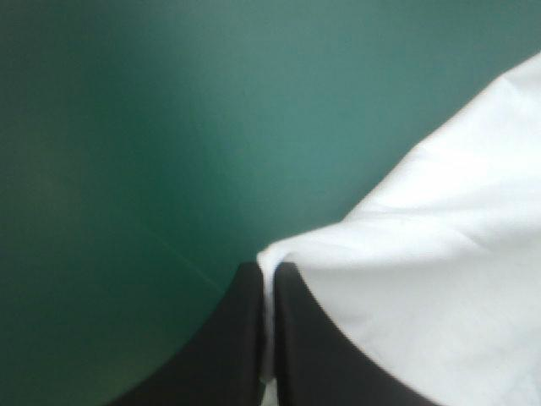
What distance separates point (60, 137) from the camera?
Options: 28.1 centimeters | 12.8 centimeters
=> 28.1 centimeters
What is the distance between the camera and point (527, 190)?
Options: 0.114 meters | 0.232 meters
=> 0.232 meters
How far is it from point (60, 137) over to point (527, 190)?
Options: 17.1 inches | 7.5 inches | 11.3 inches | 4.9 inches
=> 11.3 inches
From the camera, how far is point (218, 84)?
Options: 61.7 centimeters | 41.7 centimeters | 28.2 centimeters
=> 28.2 centimeters
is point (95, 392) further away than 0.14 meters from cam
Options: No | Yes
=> Yes
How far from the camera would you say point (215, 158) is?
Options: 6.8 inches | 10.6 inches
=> 10.6 inches
